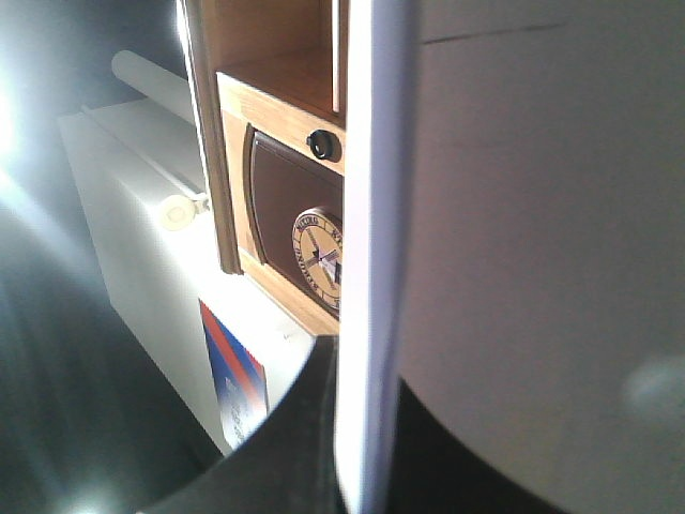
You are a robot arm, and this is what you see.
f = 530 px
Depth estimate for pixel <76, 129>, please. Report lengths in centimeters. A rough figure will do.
244 cm
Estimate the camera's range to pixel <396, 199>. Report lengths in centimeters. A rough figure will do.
7 cm
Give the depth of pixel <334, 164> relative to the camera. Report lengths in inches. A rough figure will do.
30 in
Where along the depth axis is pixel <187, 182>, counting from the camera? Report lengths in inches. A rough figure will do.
75 in
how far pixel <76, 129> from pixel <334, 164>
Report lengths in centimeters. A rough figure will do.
210 cm
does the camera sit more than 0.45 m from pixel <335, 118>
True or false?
True
